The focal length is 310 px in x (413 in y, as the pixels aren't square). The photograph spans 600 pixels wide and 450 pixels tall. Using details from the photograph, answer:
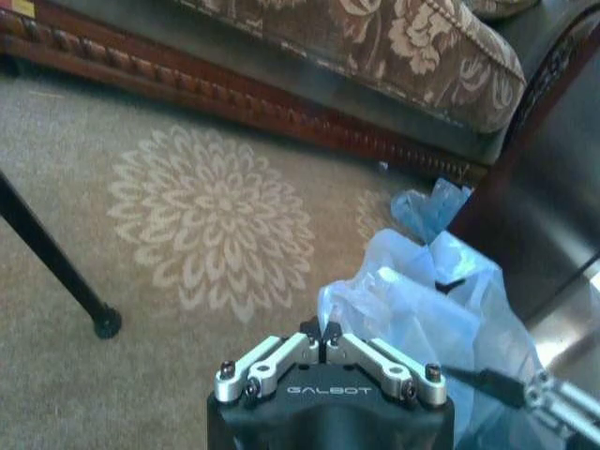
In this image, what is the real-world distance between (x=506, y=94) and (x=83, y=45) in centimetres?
112.0

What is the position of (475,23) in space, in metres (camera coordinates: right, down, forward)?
(0.470, -0.419, 0.831)

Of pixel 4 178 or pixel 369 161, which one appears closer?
pixel 4 178

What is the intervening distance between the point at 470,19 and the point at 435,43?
0.15 metres

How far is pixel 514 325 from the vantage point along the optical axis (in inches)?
11.55

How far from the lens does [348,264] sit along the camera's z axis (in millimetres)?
770

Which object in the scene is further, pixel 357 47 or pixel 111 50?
pixel 357 47

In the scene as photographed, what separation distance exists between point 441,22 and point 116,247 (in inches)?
31.35

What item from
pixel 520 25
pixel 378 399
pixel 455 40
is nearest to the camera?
pixel 378 399

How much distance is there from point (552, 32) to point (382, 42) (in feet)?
2.38

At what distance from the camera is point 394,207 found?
1009 mm

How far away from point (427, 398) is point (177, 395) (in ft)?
1.35

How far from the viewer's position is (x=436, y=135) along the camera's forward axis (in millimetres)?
1061

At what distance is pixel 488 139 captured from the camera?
1.15m

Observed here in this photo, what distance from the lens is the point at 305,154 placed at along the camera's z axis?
965 millimetres

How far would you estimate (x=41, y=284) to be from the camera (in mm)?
435

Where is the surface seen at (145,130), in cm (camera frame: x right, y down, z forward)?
(-36.6, -16.8, 70.1)

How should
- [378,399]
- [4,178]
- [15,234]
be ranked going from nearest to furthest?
[378,399]
[4,178]
[15,234]

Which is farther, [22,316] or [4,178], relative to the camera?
[22,316]

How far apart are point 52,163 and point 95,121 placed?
5.12 inches

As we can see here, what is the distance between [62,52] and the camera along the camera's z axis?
555 mm

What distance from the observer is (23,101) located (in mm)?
594

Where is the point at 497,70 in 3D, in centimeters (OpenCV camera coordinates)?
(57.0, -34.7, 89.5)
